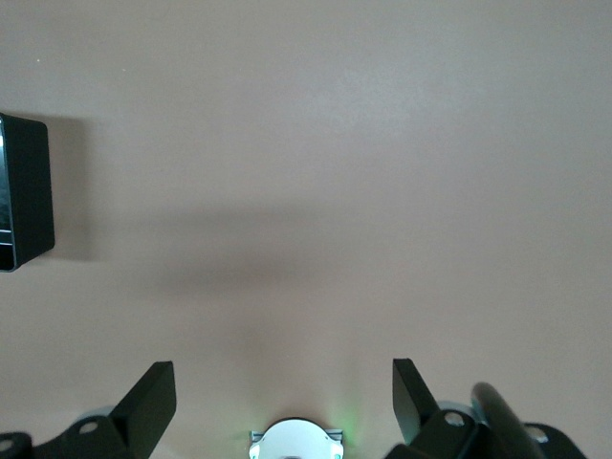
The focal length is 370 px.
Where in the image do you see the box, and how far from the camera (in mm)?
(24, 191), 559 mm

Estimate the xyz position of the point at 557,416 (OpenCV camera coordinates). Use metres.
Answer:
(0.489, 0.365, 0.721)

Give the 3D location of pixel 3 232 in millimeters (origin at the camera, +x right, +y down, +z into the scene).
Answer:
(-509, 3, 611)

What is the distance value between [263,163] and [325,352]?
0.369 m

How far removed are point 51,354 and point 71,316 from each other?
9.5 centimetres

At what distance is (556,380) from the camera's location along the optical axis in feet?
2.307

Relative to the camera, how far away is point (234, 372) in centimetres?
71.5

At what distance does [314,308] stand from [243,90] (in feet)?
1.300

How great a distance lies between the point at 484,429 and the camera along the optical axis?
4.93 inches

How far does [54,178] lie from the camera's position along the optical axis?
63.4cm

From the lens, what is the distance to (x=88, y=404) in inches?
29.05

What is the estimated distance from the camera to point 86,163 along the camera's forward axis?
629 millimetres

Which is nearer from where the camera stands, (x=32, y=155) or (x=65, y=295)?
(x=32, y=155)

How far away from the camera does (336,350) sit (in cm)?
69.9

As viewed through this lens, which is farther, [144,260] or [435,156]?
[144,260]

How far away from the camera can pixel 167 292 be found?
0.680 meters

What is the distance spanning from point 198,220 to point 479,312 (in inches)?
21.03
